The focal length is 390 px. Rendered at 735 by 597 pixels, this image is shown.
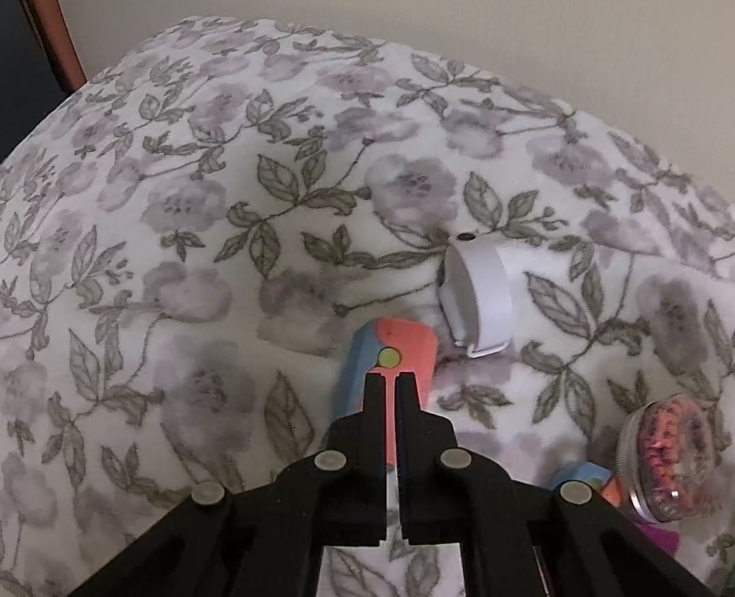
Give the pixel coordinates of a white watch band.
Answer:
(477, 292)

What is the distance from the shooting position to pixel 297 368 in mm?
201

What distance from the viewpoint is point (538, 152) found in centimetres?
27.4

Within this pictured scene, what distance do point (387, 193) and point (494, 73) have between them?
0.713 ft

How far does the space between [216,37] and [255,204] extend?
333mm

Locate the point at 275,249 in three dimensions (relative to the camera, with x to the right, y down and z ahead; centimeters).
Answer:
(-5.8, -3.0, 23.8)

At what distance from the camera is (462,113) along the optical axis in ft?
0.963

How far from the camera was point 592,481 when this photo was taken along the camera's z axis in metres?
0.152

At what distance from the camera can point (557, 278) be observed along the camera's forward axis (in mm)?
222

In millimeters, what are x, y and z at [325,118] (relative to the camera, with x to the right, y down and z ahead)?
(-36, -148, 296)

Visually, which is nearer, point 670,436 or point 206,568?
point 206,568

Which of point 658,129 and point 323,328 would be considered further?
point 658,129

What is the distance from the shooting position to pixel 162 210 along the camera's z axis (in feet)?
0.846

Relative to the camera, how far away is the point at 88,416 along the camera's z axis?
0.188m

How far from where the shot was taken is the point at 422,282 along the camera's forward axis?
0.225 meters

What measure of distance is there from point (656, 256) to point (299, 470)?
0.923 feet
